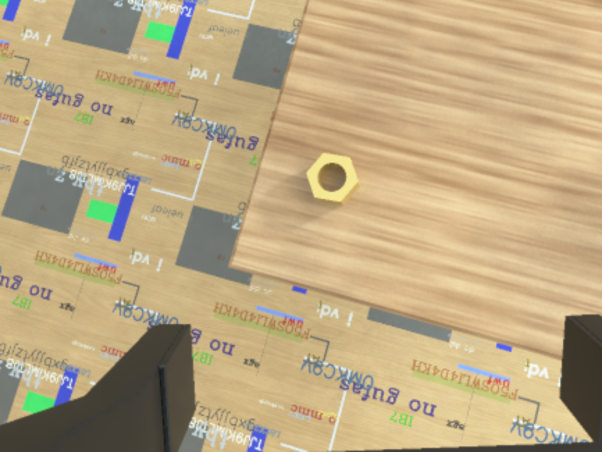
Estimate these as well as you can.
Between point <366, 441> and the nut at <323, 168>, what's the distance, in mm? No need to be exact.
758 millimetres
What depth would a depth sensor at the camera report for the nut at <323, 168>, in mm? No need to be exact.
235 millimetres
For this image, determine the depth of point <374, 198>. Report lengths in mm. No need to be exact.
235 millimetres
